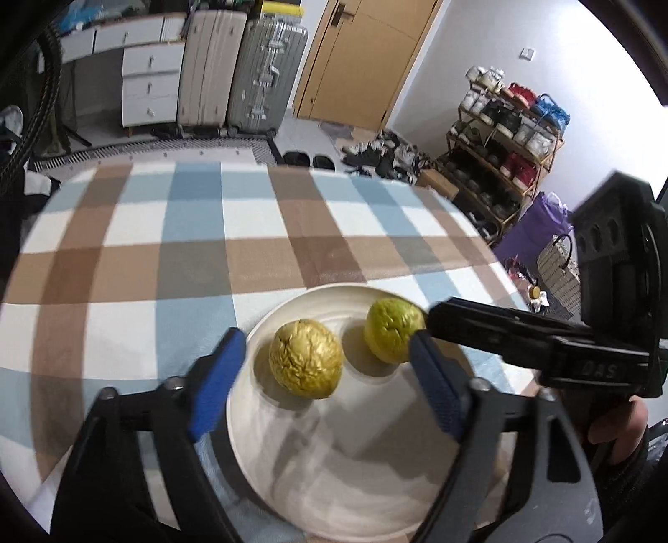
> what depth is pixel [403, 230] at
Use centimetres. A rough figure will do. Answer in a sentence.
Pixel [403, 230] sits about 38 centimetres away.
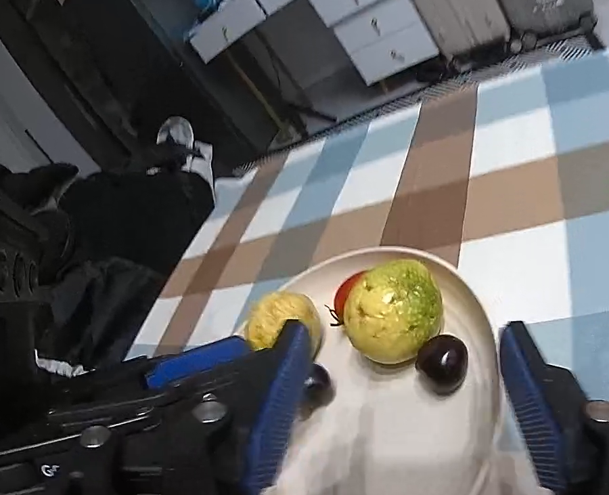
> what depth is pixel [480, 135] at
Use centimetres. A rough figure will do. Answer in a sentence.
Pixel [480, 135] sits about 32 centimetres away.
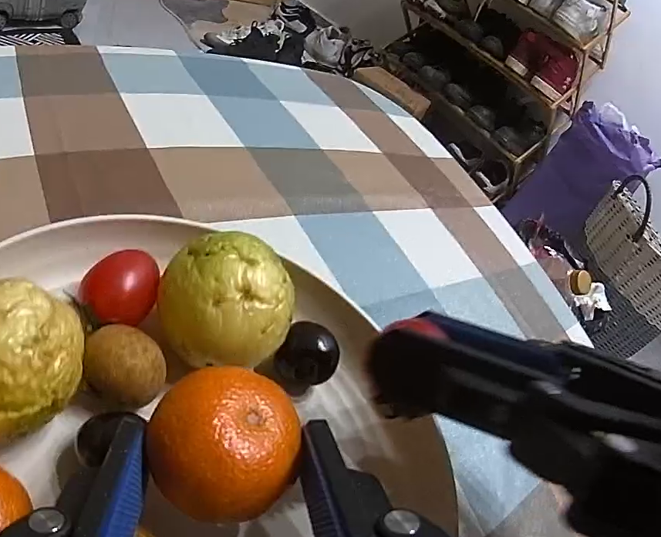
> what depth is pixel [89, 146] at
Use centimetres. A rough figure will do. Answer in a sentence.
Pixel [89, 146] sits about 26 centimetres away.
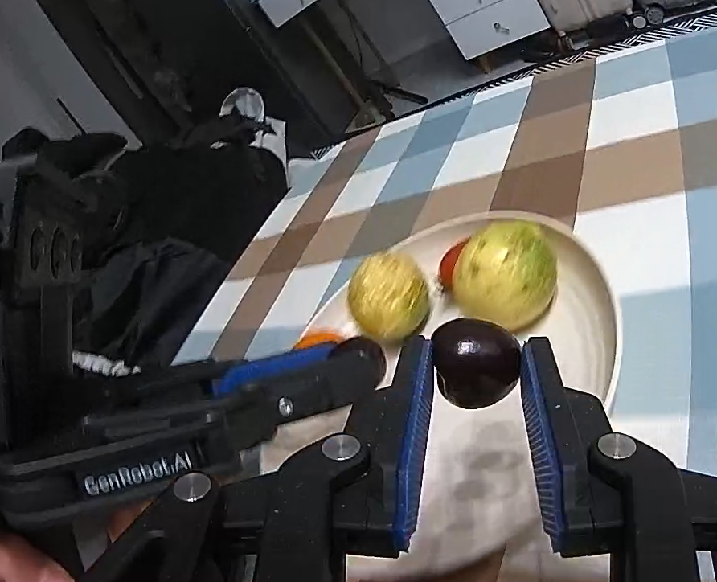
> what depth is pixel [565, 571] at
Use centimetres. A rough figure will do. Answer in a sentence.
Pixel [565, 571] sits about 16 centimetres away.
